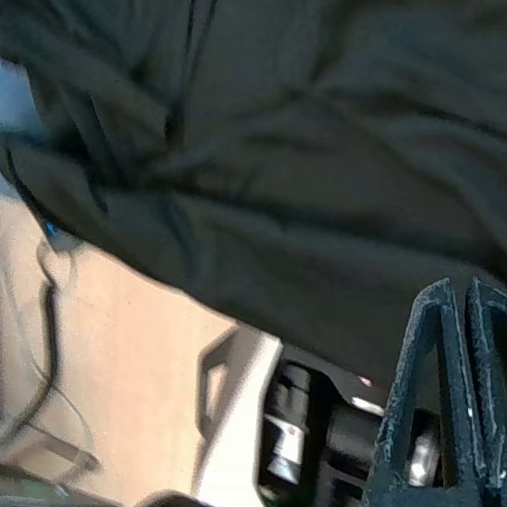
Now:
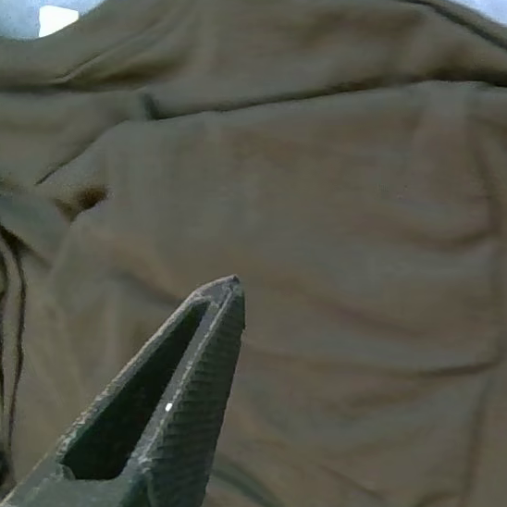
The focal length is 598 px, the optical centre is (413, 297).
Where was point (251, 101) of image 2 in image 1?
out of view
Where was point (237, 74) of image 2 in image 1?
out of view
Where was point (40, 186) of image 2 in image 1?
out of view
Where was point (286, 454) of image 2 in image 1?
[498, 22]
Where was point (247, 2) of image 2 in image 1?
out of view
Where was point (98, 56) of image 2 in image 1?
out of view
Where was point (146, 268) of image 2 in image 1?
out of view
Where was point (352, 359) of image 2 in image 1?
out of view
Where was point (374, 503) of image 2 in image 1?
out of view
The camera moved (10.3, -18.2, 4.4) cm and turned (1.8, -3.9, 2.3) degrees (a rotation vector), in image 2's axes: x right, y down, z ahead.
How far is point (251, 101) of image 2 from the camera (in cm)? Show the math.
Same point in image 1: out of view, so can't triangulate
Depth by eye ≈ 20.2 cm
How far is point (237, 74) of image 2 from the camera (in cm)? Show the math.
Same point in image 1: out of view, so can't triangulate
Depth by eye ≈ 20.1 cm
